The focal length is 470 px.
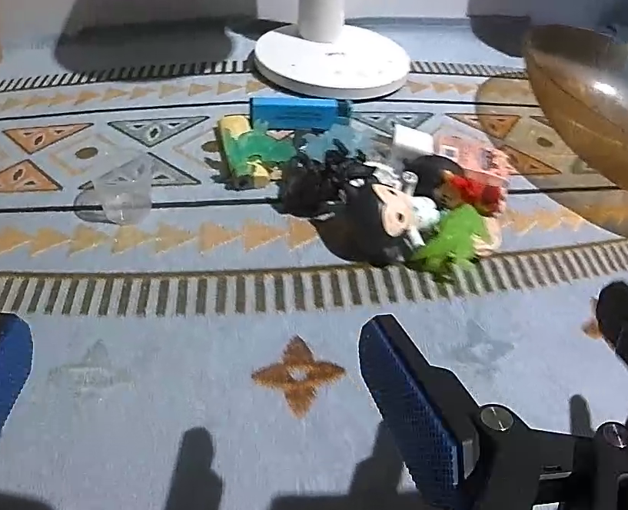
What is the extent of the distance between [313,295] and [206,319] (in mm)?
59

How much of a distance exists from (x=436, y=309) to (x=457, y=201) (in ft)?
0.239

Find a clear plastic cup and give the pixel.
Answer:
(116,200)

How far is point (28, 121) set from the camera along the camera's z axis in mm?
345

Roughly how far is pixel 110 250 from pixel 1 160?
148 millimetres

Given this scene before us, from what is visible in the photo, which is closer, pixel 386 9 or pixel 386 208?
pixel 386 208

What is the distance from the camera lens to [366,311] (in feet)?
0.829

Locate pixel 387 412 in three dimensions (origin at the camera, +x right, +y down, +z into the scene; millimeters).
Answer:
(19, 37, 107)

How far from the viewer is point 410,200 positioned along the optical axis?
0.890ft

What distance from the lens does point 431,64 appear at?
47.3 cm

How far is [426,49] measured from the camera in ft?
1.637

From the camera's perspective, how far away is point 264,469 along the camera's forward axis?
0.190 meters

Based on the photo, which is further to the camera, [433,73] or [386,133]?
[433,73]

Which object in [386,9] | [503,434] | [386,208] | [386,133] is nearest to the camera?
[503,434]

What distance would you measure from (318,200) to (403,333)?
0.190m

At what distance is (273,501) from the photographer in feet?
0.591

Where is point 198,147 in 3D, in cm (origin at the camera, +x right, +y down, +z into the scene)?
(-8.5, -8.0, 33.7)

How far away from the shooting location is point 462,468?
76 mm
